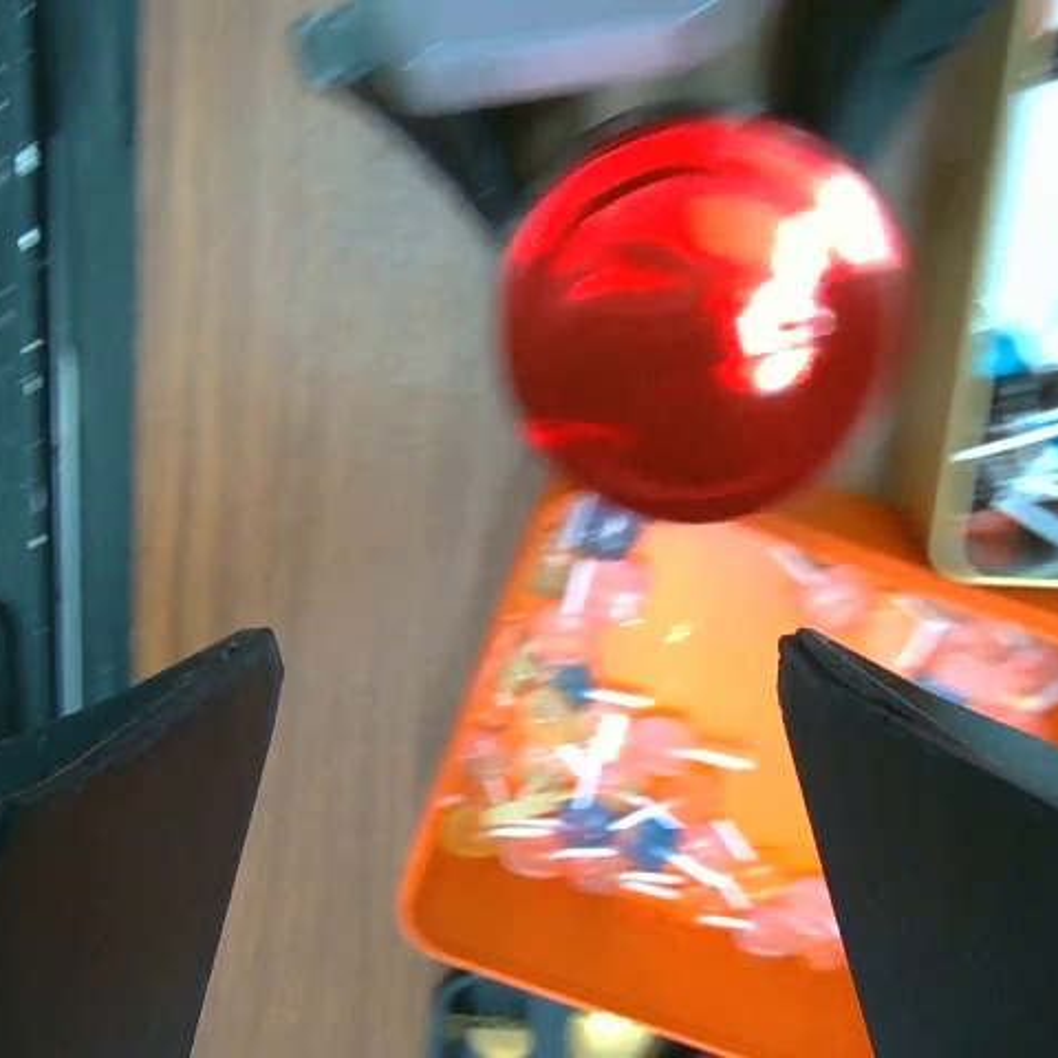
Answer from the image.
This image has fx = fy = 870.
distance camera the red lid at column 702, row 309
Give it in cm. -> 12.8
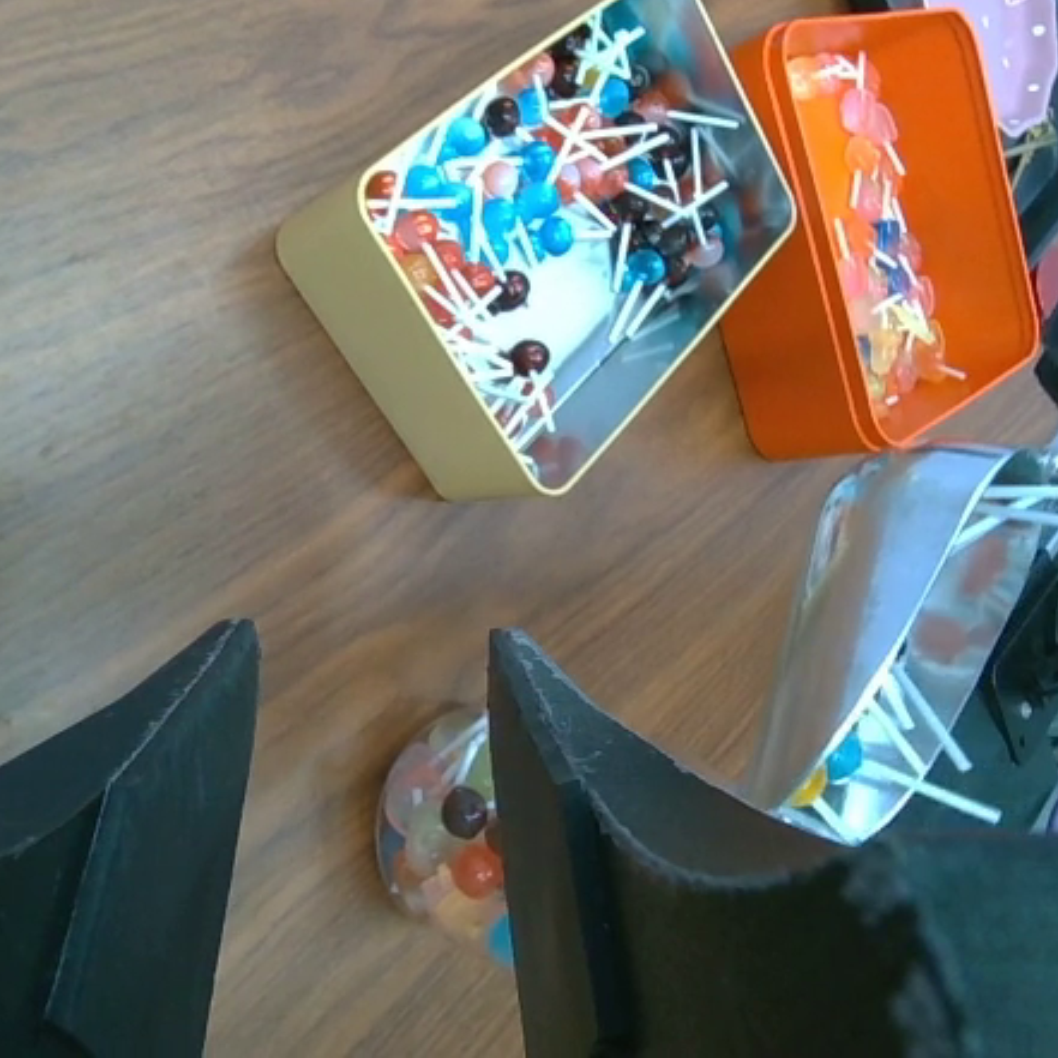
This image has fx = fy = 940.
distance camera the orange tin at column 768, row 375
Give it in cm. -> 41.5
